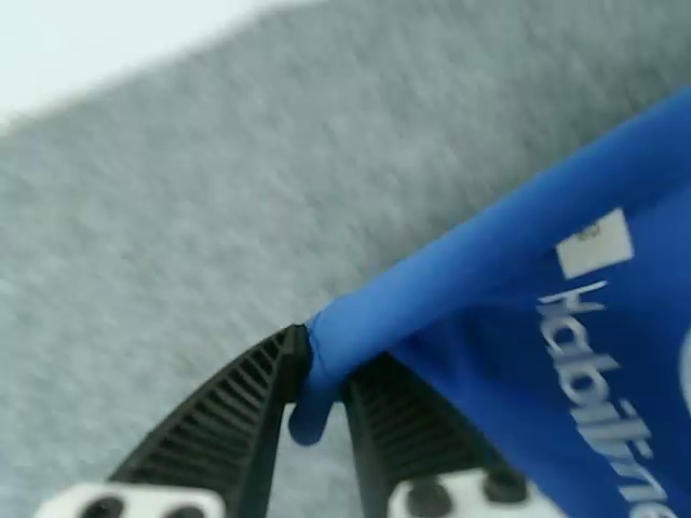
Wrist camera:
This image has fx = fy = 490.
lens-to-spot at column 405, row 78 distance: 7.1 inches.
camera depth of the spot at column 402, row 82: 7.1 inches.
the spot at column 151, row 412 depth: 7.9 inches.
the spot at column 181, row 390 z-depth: 7.8 inches.
